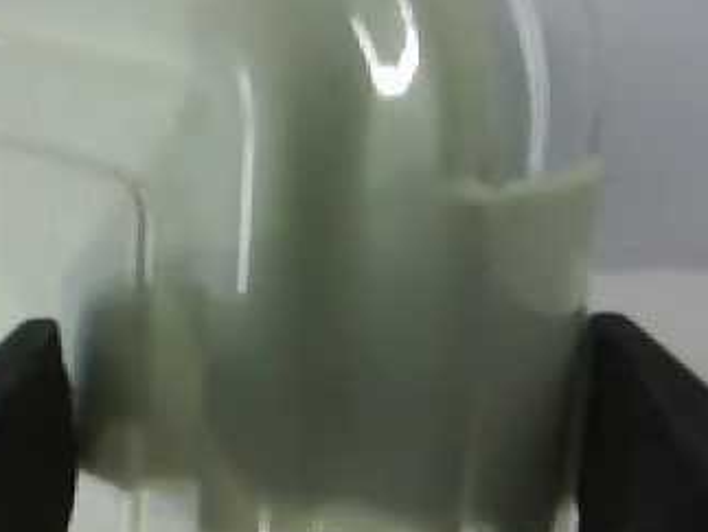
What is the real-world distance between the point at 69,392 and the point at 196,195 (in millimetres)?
29

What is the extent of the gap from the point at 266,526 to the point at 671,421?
4.0 cm

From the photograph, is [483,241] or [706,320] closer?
[483,241]

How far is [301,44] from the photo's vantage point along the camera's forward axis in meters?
0.092

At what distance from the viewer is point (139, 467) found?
116 millimetres

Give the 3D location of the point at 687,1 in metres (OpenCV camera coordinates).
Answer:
(0.040, -0.032, 0.130)

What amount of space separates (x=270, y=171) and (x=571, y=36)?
62 millimetres

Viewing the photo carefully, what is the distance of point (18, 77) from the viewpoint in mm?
114

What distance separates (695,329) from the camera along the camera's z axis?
0.139 meters

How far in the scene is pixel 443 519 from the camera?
0.346ft

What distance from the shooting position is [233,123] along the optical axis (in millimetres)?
95

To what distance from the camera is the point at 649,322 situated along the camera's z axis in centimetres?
14.3

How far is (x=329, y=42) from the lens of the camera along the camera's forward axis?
92 millimetres

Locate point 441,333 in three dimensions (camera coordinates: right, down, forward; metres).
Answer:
(0.008, 0.006, 0.099)

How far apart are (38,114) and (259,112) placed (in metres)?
0.033

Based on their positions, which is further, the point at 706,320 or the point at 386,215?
the point at 706,320

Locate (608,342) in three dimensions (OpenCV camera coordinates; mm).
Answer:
(26, 8, 111)

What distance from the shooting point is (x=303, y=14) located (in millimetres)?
92

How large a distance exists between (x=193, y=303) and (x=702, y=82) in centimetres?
6.9

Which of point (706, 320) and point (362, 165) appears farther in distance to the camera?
point (706, 320)
